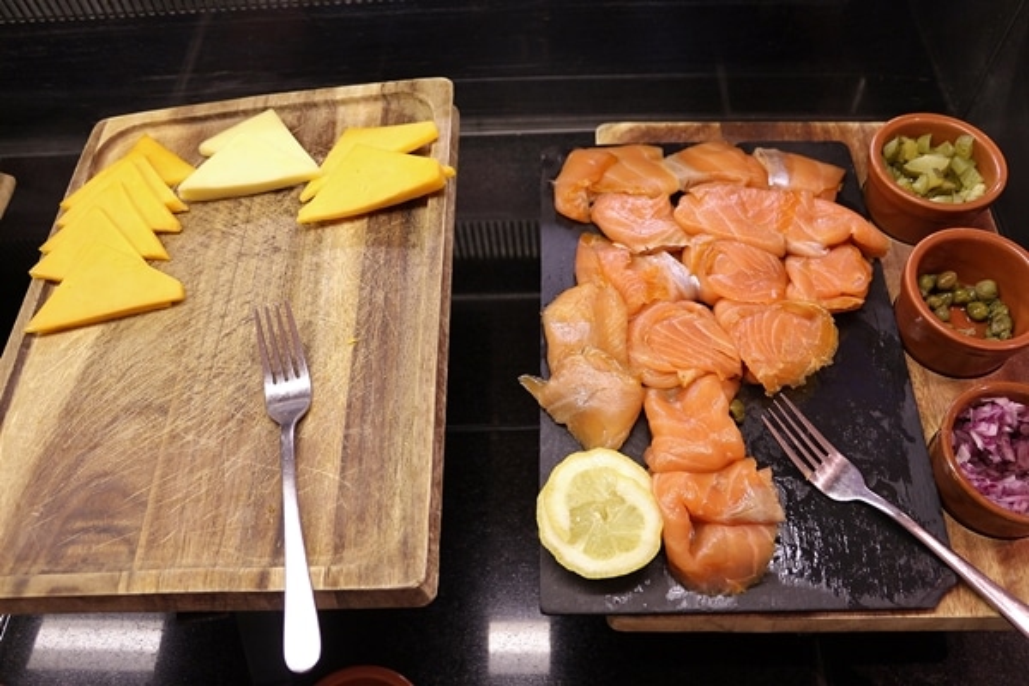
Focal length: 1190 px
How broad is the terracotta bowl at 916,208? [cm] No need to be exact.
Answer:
Around 8 centimeters across.
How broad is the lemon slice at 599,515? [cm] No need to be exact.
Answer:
Around 6 centimeters across.
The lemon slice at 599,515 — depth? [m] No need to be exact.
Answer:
Close to 0.56 meters.
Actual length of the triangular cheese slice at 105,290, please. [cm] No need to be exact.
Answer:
Estimated 8 centimeters.
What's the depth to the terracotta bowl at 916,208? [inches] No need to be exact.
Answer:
Roughly 26 inches.
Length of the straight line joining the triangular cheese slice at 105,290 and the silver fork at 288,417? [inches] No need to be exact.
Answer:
5 inches or so.
